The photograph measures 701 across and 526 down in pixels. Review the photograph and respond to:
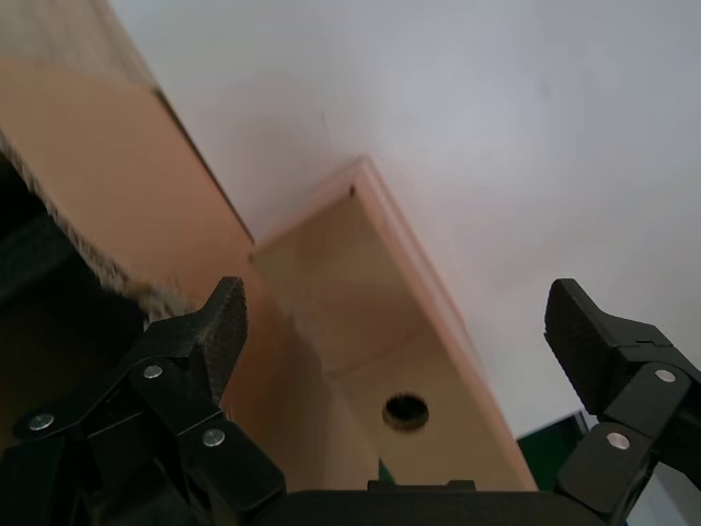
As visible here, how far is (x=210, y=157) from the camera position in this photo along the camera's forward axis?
0.833 ft

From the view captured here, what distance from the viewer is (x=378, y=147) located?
0.254 m

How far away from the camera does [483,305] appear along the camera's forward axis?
283 mm

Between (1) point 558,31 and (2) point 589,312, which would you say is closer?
(2) point 589,312

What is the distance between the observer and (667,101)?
24.8 cm

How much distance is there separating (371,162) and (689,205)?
185 millimetres

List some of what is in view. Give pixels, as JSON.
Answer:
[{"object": "small box", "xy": [374, 295]}]

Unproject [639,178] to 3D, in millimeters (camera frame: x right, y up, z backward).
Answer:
(162, 48, -260)

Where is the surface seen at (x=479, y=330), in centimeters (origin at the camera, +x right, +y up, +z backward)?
(7.9, -4.1, -28.8)

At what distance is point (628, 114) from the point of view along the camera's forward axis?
25.0 cm

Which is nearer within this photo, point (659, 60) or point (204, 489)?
point (204, 489)

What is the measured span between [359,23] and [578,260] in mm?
178

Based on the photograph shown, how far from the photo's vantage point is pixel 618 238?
27.0 cm

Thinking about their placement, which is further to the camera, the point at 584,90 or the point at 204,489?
the point at 584,90

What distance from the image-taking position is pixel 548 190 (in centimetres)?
26.2

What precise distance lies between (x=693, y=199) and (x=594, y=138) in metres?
0.073

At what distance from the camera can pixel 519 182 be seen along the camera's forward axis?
26.0 cm

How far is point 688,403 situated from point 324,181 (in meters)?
0.196
